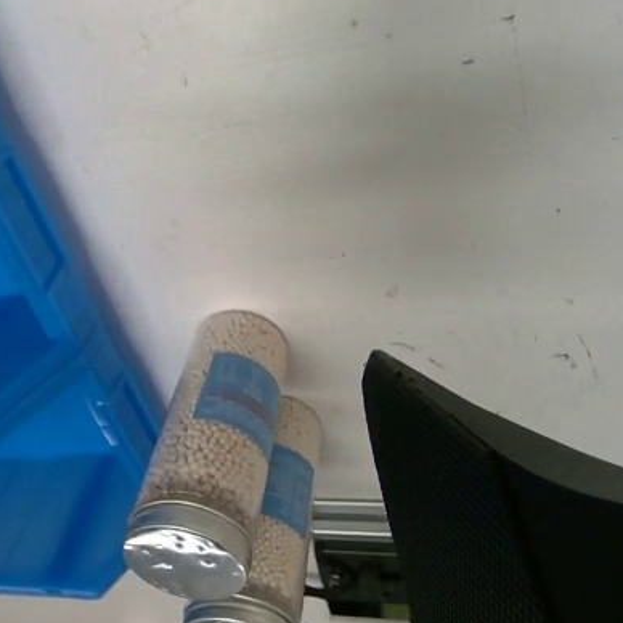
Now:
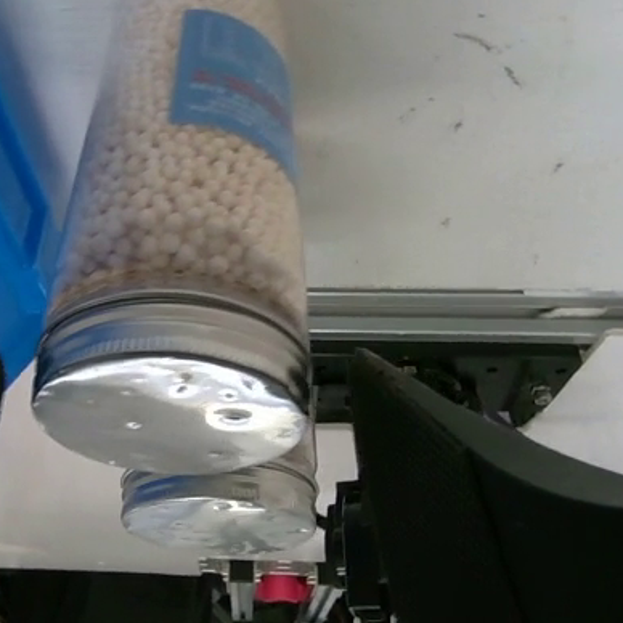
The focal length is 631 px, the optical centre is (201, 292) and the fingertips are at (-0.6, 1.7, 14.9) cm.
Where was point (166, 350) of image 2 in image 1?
[172, 526]
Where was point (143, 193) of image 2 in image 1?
[175, 454]
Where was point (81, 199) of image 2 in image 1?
[153, 455]
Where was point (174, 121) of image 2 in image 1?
[195, 418]
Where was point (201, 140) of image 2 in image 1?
[206, 427]
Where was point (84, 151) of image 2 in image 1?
[163, 425]
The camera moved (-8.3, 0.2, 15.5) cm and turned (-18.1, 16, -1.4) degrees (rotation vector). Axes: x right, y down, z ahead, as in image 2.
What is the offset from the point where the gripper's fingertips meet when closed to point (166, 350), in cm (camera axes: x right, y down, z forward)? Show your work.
In image 1: (172, 526)
Lens distortion: small
With the camera's turn undone = (172, 526) rotated by (18.1, -16, 1.4) degrees = (-9, 319)
Shift in x = -9 - 166 = -175 px
Pixels from centre = -9 - 201 = -210 px
Depth = (focal length · move right - pixels from centre · move ahead) / shift = (631 · (-8.3) - (-210) · 15.5) / (-175) = (-5237.3 - (-3255)) / (-175) = -1982.3 / (-175) = 11.3 cm
Right of the camera = (x - centre x) · depth / focal length = (166 - 201) · 11.3 / 631 = -0.6 cm
Down from the camera = (y - centre y) · depth / focal length = (350 - 292) · 11.3 / 631 = 1.0 cm
From the fingertips = (right, down, depth) - fingertips = (-0.6, 1.0, 11.3) - (-0.6, 1.7, 14.9) = (0.0, -0.7, -3.6) cm
Would the fingertips close on that exact spot? no
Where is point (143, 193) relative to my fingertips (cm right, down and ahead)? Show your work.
In image 1: (175, 454)
Lens distortion: small
With the camera's turn undone = (175, 454) rotated by (18.1, -16, 1.4) degrees = (-8, 250)
Shift in x = -8 - 143 = -151 px
Pixels from centre = -8 - 201 = -209 px
Depth = (focal length · move right - pixels from centre · move ahead) / shift = (631 · (-8.3) - (-209) · 15.5) / (-151) = (-5237.3 - (-3239.5)) / (-151) = -1997.8 / (-151) = 13.2 cm
Right of the camera = (x - centre x) · depth / focal length = (143 - 201) · 13.2 / 631 = -1.2 cm
Down from the camera = (y - centre y) · depth / focal length = (193 - 292) · 13.2 / 631 = -2.1 cm
From the fingertips = (right, down, depth) - fingertips = (-1.2, -2.1, 13.2) - (-0.6, 1.7, 14.9) = (-0.6, -3.8, -1.7) cm
Would the fingertips close on that exact spot? no
